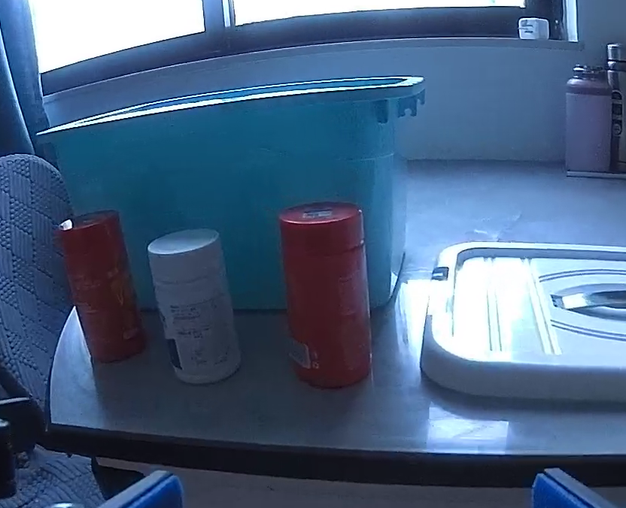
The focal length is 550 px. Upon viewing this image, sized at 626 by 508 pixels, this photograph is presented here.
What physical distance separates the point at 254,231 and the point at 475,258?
202 mm

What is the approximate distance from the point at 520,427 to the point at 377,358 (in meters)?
0.11

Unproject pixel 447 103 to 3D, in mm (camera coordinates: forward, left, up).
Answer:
(1005, -243, 288)

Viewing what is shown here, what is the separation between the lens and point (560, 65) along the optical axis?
92.0cm

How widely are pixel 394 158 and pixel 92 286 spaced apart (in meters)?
0.24

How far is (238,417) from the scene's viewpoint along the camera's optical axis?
32.1 centimetres

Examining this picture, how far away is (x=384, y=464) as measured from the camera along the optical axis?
27.7 cm

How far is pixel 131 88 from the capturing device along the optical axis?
3.741 ft

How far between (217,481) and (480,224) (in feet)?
1.43

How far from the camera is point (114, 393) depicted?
0.36m

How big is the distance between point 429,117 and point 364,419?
2.698 ft

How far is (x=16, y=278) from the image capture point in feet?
2.92

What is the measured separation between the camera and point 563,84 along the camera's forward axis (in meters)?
0.93

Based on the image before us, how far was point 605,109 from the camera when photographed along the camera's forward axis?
32.86 inches

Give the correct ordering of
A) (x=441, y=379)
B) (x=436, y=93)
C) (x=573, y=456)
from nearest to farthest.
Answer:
(x=573, y=456) → (x=441, y=379) → (x=436, y=93)

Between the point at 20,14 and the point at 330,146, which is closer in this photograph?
the point at 330,146

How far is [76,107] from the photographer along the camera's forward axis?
1181mm

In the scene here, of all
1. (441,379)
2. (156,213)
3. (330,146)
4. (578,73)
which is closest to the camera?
(441,379)

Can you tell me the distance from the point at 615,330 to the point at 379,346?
165mm

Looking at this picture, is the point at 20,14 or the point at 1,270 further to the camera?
the point at 20,14

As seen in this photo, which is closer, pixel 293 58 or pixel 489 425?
pixel 489 425

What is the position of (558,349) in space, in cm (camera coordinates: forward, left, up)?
(32.6, -15.4, -5.7)

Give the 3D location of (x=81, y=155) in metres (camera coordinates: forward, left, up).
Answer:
(0.426, 0.187, 0.085)
